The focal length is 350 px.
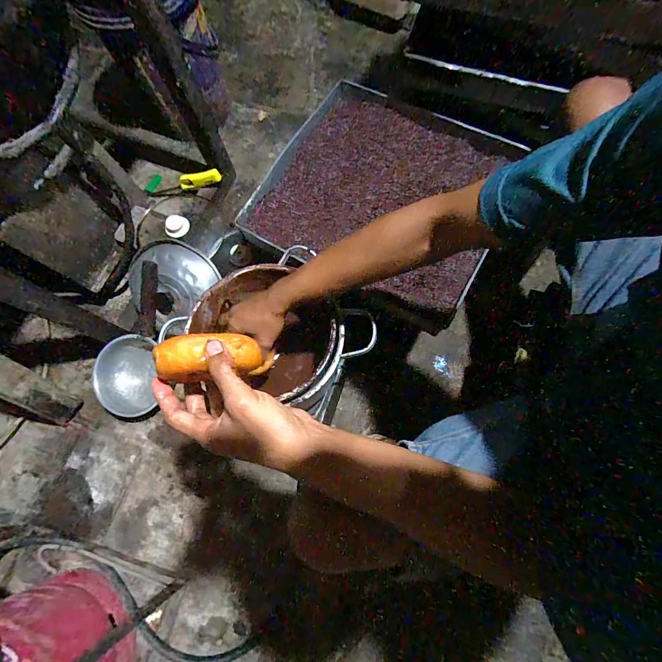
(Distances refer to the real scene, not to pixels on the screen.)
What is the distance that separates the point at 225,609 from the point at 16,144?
962 mm

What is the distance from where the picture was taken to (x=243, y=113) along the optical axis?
1059 millimetres

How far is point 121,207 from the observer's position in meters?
0.84

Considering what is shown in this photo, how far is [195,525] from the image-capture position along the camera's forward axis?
78.4 centimetres

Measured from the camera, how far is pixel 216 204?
98.3 centimetres

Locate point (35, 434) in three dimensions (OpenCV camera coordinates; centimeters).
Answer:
(-71.1, 25.0, 83.4)

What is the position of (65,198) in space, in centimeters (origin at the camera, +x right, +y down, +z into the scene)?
(-56.9, -28.4, 74.0)

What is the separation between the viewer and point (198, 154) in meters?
1.04

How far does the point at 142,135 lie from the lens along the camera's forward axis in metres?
1.03

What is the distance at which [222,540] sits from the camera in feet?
2.58

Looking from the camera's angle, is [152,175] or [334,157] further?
[152,175]

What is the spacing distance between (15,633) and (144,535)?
24.9 centimetres

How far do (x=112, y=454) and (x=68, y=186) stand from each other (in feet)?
2.00

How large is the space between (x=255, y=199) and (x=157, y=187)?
0.55m

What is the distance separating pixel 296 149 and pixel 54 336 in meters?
0.80

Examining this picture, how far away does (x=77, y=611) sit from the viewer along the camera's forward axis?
0.64 metres

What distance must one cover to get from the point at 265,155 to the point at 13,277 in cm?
76.0

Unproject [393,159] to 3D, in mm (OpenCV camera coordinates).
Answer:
(134, -369, 745)

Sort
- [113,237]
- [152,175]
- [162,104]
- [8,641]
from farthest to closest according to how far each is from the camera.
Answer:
1. [152,175]
2. [162,104]
3. [113,237]
4. [8,641]

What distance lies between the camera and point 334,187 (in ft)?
2.42

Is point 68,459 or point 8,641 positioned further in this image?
point 68,459

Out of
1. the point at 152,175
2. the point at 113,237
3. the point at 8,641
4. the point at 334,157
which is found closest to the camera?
the point at 8,641
